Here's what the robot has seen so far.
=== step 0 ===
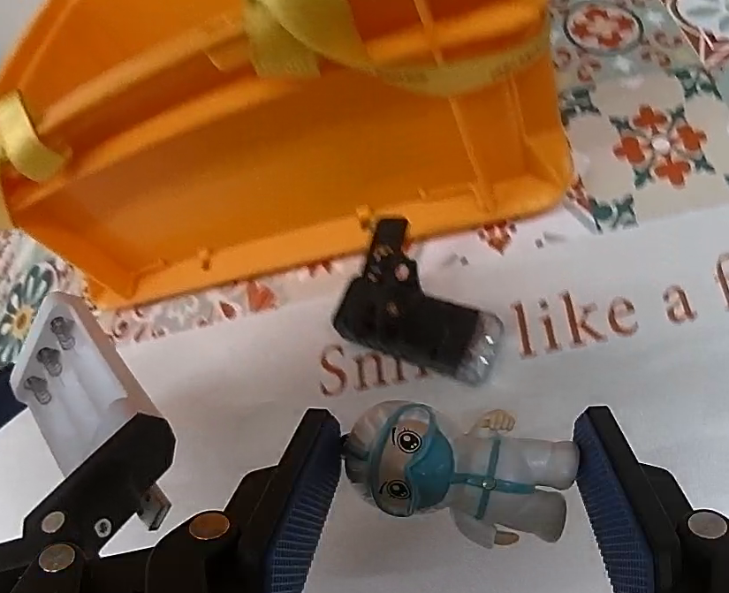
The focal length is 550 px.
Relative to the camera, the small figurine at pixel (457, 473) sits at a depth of 11 cm.
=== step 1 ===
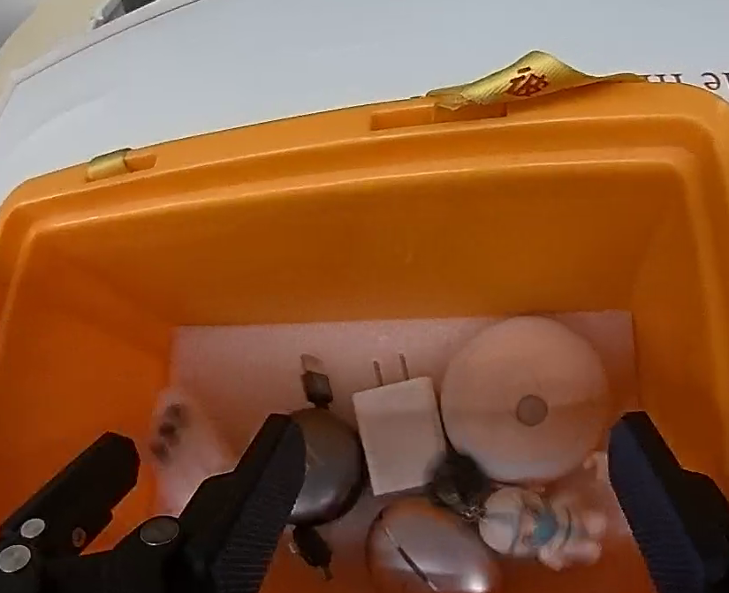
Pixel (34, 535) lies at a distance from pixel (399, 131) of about 14 cm.
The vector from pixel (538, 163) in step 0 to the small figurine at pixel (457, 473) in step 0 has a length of 16 cm.
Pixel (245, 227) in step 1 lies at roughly 20 cm from the camera.
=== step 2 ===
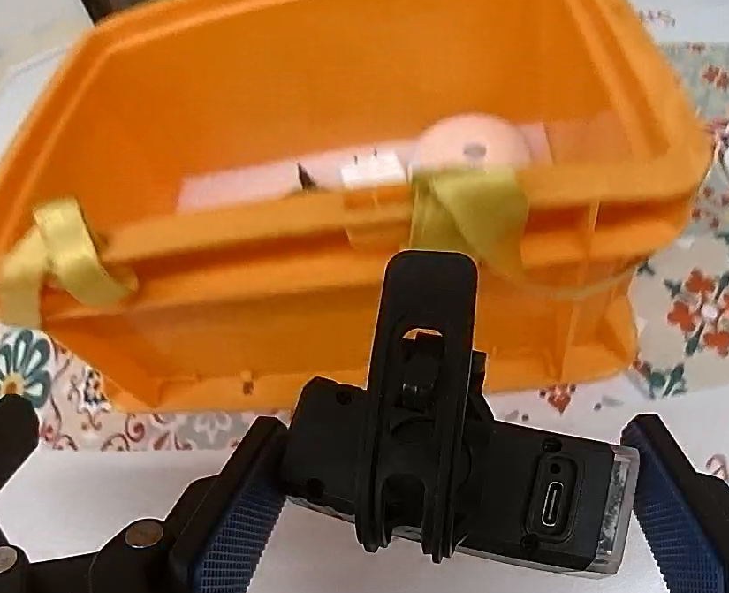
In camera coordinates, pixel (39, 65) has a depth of 65 cm.
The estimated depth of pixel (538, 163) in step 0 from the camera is 22 cm.
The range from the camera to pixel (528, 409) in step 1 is 20 cm.
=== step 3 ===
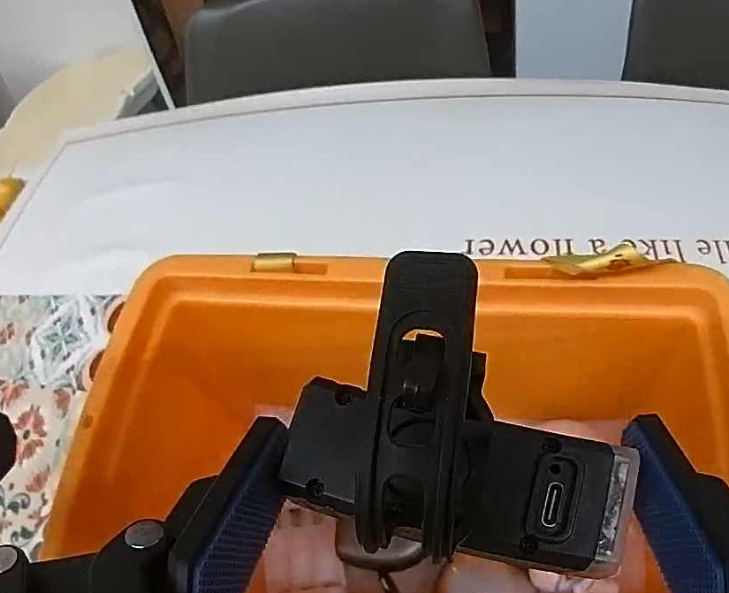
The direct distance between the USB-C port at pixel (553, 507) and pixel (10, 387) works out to 53 cm.
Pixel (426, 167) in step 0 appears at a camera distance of 23 cm.
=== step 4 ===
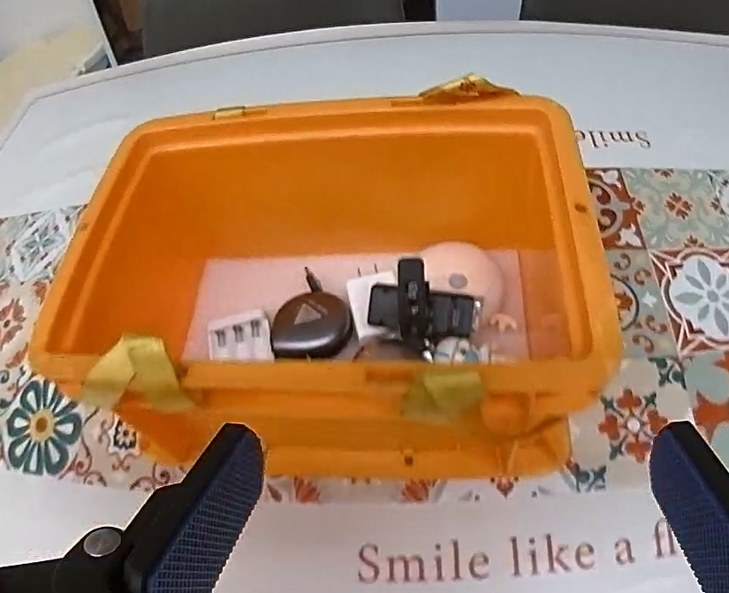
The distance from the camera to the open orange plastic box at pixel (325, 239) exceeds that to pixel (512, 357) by 6 cm.
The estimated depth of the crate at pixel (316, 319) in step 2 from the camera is 22 cm.
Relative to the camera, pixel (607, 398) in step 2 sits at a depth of 24 cm.
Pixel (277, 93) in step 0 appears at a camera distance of 17 cm.
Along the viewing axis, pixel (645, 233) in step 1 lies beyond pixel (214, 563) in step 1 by 9 cm.
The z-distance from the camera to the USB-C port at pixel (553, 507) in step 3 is 9 cm.
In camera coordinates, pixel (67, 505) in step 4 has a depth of 35 cm.
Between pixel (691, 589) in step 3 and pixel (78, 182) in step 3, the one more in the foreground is pixel (691, 589) in step 3.
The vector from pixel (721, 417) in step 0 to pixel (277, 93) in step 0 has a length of 21 cm.
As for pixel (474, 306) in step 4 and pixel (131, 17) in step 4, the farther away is pixel (131, 17) in step 4.
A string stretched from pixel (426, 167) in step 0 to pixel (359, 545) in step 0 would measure 17 cm.
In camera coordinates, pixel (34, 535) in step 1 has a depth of 10 cm.
